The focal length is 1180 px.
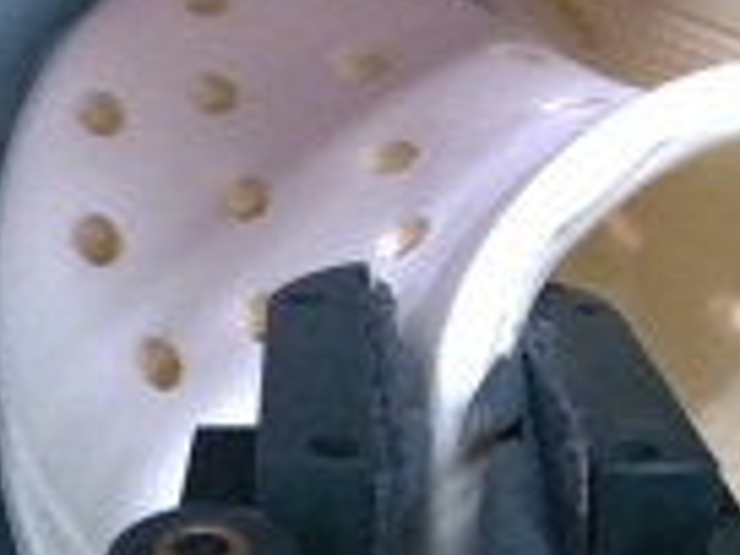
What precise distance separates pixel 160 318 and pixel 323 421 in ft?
0.206

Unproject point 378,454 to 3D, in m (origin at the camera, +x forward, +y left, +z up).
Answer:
(0.079, 0.000, -0.012)

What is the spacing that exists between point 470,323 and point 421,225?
0.079 feet

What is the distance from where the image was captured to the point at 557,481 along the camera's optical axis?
8.1 cm

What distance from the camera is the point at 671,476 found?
0.074 m

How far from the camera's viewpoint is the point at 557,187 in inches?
3.80

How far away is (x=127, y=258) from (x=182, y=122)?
21mm

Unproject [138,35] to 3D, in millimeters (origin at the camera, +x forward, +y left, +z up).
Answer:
(168, 33, 35)

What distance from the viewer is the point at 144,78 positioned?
16.4 centimetres

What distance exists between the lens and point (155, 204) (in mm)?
150

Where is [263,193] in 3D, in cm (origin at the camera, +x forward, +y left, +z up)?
(14.2, 1.3, 1.0)

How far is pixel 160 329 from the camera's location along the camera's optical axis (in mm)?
140

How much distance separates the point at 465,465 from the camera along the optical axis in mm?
87

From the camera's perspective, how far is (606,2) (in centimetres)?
19.0

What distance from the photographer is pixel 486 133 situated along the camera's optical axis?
124 millimetres
